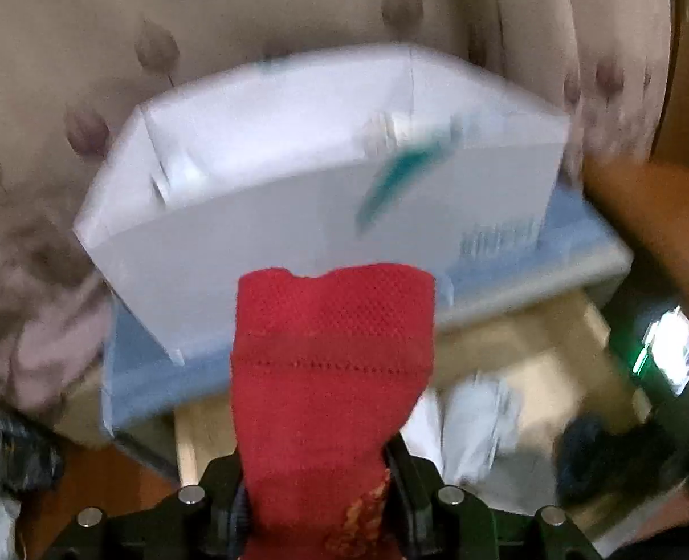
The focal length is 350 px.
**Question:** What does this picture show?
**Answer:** A black gripper holds a red sock in front of an open drawer, with a white box sitting on the surface above it.

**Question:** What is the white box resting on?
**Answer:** It is resting on a blue-covered surface above an open drawer.

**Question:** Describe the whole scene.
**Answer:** A red knitted sock with some gold-coloured patterning is held up by a black gripper. Behind it, an open wooden drawer contains white, grey and dark cloth items, and an open white box with a green mark sits on the blue-covered top. A pale curtain with a flower-like pattern hangs at the back, and the image is somewhat blurry.

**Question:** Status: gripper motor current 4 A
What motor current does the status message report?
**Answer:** 4 A

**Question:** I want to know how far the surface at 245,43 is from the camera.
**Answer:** Somewhere near 34.1 centimetres.

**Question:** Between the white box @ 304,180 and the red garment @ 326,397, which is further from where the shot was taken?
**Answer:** It's the white box.

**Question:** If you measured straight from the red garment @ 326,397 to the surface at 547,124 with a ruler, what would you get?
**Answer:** About 21.8 centimetres.

